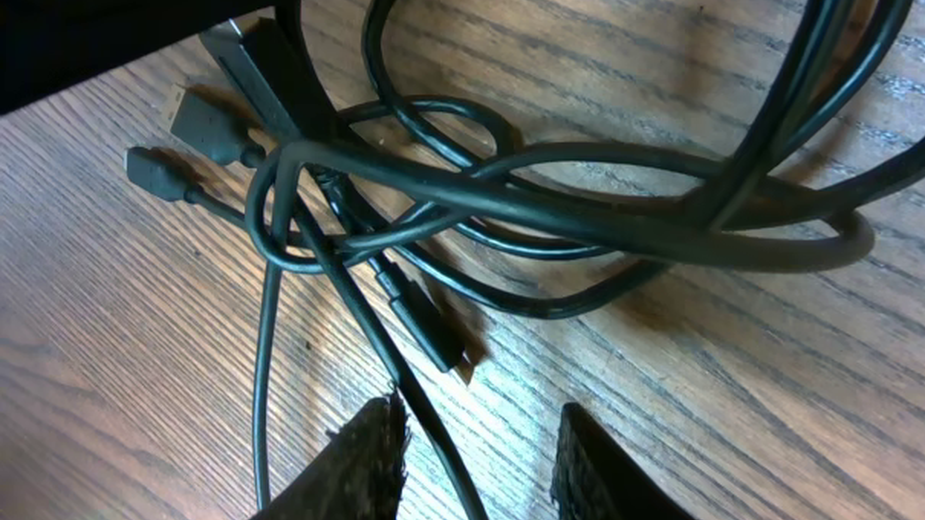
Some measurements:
The small plug at (158, 172) lies to the gripper's left.
In tool coordinates, the vertical delta from the gripper's pointing axis to the small plug at (158, 172) is 2.7cm up.
Looking through the camera, the small plug at (158, 172) is about 15.6cm away.
